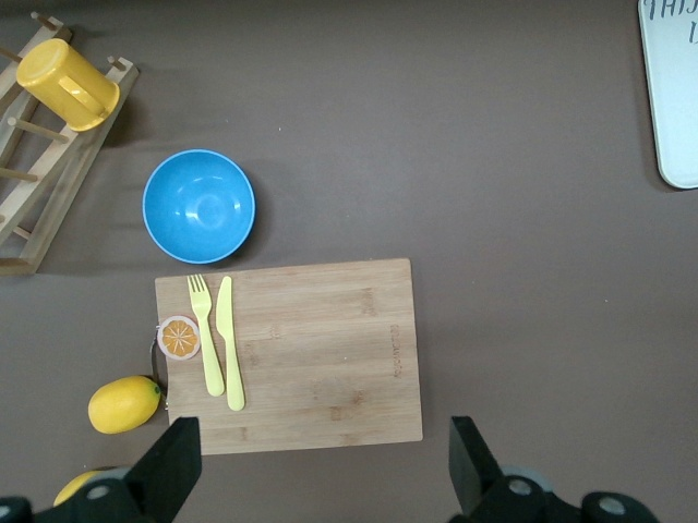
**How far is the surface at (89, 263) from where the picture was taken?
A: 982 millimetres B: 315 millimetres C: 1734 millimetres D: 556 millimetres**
D

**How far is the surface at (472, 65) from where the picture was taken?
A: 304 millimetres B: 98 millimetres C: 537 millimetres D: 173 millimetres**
C

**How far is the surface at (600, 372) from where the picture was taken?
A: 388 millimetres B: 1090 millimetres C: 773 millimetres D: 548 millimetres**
D

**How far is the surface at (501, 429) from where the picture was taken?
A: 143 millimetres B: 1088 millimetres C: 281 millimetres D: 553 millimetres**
D

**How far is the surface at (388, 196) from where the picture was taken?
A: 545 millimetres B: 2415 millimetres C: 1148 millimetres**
A

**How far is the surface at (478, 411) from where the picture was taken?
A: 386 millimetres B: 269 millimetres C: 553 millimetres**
C

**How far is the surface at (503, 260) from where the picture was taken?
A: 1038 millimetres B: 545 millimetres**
B

